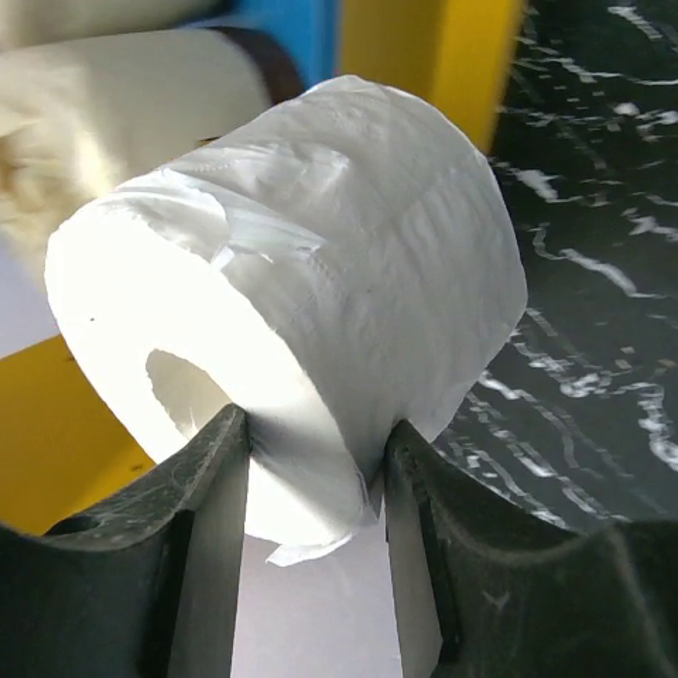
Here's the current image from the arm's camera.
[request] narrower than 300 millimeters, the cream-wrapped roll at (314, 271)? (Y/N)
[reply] Y
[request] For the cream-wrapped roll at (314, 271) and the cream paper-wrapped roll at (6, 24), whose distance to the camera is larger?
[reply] the cream paper-wrapped roll
